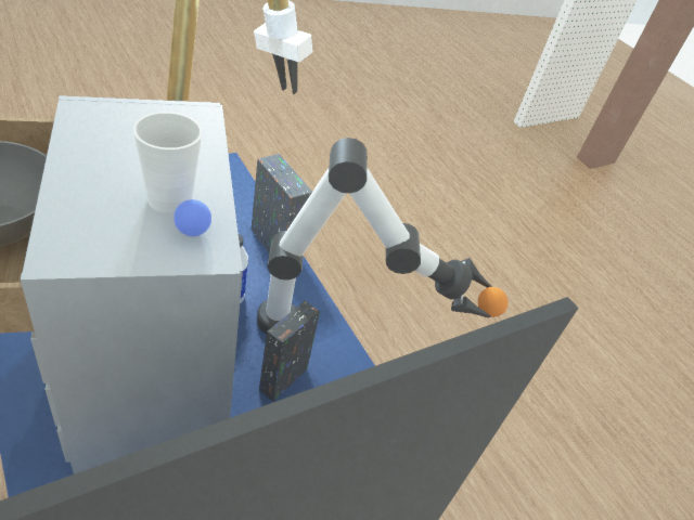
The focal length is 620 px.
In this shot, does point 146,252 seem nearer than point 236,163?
Yes

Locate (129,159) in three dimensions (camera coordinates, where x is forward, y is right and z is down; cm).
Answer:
(86.5, -30.4, -14.0)

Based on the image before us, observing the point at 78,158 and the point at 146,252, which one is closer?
the point at 146,252

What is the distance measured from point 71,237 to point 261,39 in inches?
36.43

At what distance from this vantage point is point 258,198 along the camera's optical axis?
139.5 centimetres

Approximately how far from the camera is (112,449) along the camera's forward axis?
969 millimetres

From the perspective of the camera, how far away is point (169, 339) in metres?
0.809

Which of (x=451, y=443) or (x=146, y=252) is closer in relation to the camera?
(x=146, y=252)

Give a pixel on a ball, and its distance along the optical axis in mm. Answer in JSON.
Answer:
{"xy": [192, 218], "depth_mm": 748}

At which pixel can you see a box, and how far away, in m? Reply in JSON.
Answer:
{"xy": [287, 350], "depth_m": 1.073}

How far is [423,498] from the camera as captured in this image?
103.5cm

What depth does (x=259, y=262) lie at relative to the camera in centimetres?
140.8

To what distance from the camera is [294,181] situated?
1.304 m

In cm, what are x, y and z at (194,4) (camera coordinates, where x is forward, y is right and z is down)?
(127.4, -31.4, -52.6)

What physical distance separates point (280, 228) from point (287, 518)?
2.274ft

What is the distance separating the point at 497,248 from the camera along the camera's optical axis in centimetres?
285.5

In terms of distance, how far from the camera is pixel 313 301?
1353 mm

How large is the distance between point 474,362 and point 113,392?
0.501m

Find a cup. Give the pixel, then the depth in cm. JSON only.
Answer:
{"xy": [168, 165], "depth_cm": 73.7}

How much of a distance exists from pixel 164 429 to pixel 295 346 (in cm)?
25.9
